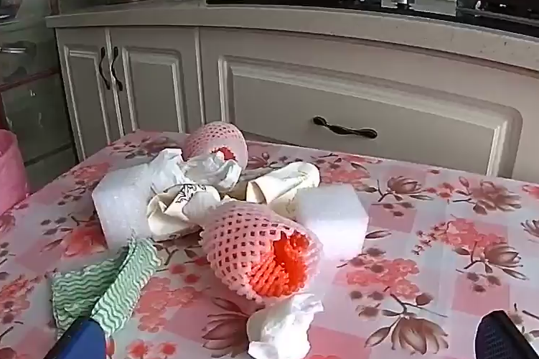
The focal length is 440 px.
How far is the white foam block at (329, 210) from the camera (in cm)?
45.1
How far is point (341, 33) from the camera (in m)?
0.68
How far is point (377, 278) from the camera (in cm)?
41.3
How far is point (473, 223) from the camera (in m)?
0.49
